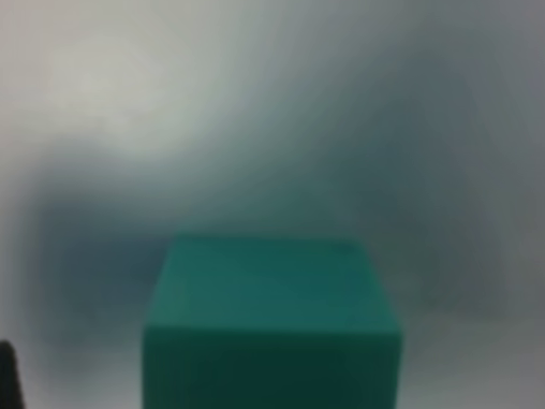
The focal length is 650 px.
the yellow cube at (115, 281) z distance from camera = Yellow cube not visible
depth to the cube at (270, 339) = 11 cm
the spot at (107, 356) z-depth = 15 cm
